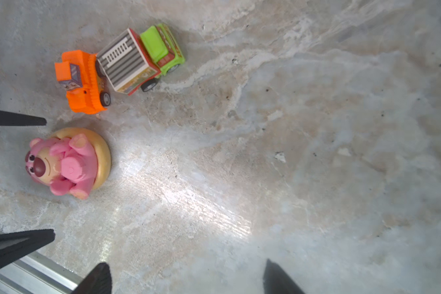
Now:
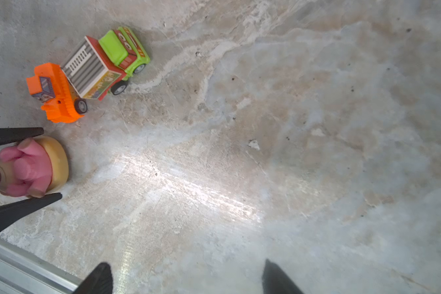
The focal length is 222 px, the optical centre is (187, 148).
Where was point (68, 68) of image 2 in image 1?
[104, 58]
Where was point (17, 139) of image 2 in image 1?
moved
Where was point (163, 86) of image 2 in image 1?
[194, 89]
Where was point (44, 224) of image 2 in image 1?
[46, 217]
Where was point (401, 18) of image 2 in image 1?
[436, 53]
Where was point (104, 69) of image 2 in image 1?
[144, 64]
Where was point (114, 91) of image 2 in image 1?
[144, 88]
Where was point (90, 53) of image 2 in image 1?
[131, 46]
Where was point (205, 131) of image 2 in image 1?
[232, 139]
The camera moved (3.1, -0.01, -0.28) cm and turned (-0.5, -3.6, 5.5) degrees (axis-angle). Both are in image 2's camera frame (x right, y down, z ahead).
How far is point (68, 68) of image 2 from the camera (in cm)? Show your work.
Same point in image 1: (104, 58)
Lens distortion: small, but non-square pixels can throw off triangulation
Estimated depth: about 15.0 cm
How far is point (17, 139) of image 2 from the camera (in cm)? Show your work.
Same point in image 1: it moved, so can't triangulate
Estimated depth: about 18.1 cm
